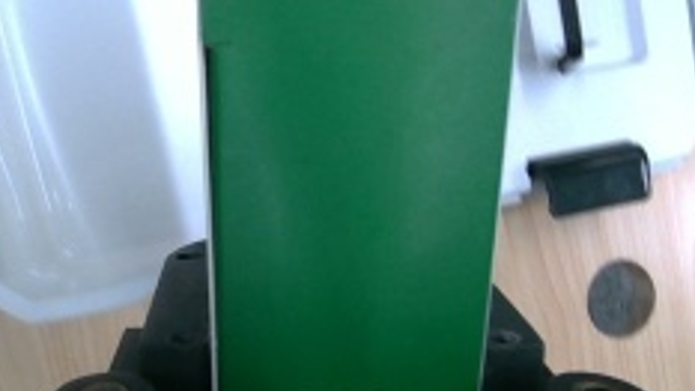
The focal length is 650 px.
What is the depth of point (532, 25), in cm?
35.2
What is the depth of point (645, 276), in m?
0.41
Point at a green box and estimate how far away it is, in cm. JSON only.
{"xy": [362, 58], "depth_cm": 6.2}
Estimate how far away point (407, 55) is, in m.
0.06
